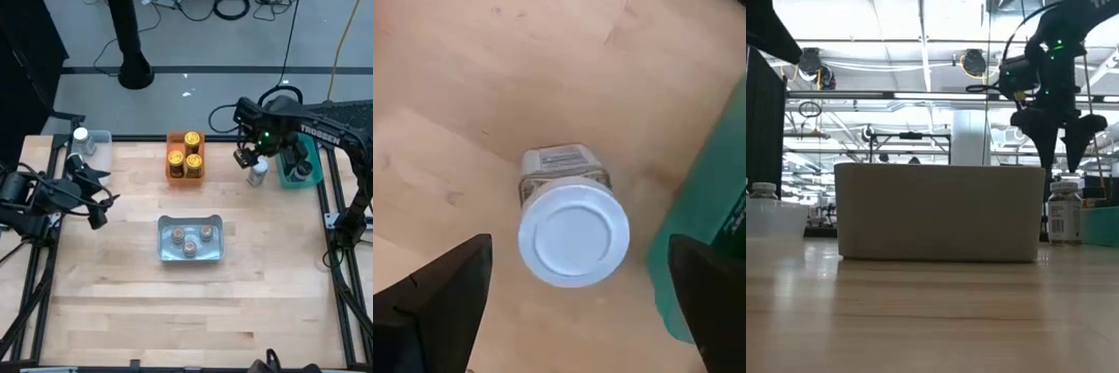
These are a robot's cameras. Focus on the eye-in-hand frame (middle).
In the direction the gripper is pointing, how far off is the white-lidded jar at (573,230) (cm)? 1.9 cm
